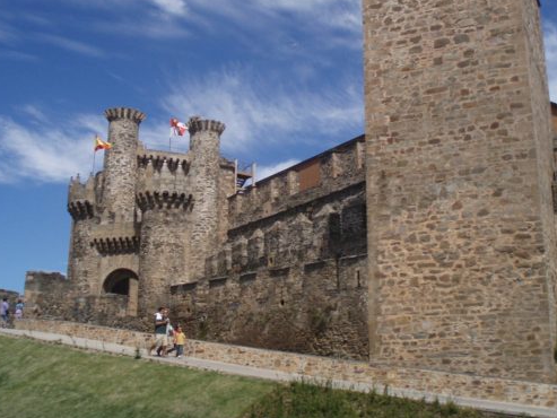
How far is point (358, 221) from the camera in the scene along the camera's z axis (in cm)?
2376

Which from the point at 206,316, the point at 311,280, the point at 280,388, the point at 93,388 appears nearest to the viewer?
the point at 280,388

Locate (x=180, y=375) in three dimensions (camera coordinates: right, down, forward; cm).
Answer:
(-191, 324, 1505)

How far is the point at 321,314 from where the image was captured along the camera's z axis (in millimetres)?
20298

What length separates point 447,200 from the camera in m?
14.2

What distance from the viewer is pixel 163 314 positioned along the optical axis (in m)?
19.7

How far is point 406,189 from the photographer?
14.6 metres

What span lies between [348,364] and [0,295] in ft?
57.1

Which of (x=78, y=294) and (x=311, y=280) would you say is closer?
(x=311, y=280)

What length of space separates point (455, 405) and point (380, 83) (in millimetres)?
6678

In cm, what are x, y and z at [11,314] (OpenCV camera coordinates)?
(-938, 372, 2715)

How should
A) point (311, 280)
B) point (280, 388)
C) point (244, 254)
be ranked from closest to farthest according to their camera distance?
1. point (280, 388)
2. point (311, 280)
3. point (244, 254)

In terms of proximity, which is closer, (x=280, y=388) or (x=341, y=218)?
(x=280, y=388)

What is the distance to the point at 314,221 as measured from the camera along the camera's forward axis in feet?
91.2

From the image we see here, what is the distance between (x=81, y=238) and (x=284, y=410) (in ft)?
97.4

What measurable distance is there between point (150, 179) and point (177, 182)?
1211 mm

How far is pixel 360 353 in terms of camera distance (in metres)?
18.4

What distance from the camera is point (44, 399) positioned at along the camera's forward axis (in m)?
15.6

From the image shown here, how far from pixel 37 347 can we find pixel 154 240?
1304 centimetres

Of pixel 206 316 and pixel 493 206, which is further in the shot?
pixel 206 316

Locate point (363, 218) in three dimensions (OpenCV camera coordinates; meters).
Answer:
(2.57, 0.29, 23.51)

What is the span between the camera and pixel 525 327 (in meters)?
13.3

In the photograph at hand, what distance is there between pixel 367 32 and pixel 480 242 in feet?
15.9
